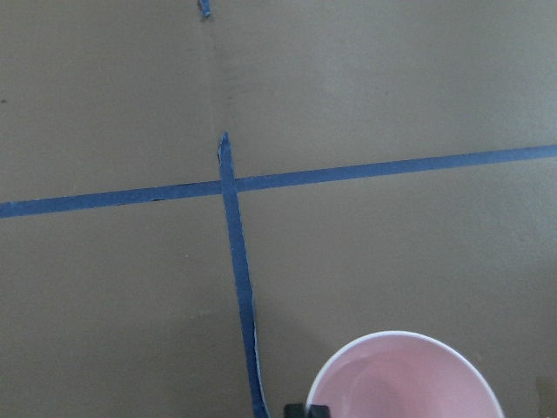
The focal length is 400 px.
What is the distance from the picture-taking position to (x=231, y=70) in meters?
0.31

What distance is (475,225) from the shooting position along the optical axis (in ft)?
0.95

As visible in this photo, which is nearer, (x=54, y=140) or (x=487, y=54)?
(x=54, y=140)

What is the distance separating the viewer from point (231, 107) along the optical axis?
0.977ft

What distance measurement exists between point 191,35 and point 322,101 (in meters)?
0.12

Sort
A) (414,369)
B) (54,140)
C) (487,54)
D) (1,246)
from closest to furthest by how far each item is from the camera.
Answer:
(414,369) → (1,246) → (54,140) → (487,54)

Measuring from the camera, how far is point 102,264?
0.809 ft

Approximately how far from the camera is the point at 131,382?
22.6 centimetres

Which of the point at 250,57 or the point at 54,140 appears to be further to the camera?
the point at 250,57

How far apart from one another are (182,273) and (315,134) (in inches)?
5.41

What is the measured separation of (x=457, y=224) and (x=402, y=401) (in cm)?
13.0

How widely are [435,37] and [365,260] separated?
21.5 centimetres

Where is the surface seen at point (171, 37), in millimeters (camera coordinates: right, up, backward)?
(-83, 135, -313)

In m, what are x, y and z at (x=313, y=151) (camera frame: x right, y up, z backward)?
(0.025, 0.044, -0.294)

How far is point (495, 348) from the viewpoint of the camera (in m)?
0.26

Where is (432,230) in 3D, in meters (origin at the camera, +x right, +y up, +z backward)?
(0.108, -0.013, -0.284)

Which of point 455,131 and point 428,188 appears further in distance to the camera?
point 455,131

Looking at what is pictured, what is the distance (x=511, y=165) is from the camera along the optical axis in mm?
312

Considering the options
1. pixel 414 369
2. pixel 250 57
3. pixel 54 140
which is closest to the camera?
pixel 414 369

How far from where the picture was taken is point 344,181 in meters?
0.29

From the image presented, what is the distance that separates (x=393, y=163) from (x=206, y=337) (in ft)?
0.59

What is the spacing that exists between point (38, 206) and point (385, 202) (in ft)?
0.75

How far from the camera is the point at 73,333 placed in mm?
231
